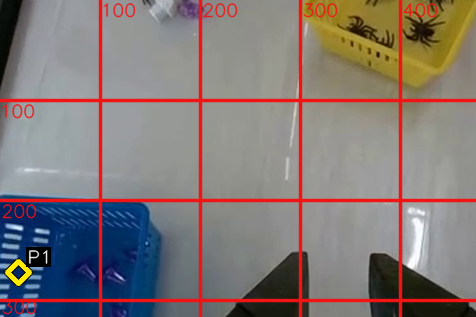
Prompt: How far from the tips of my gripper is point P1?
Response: Looks like 29.0 centimeters.

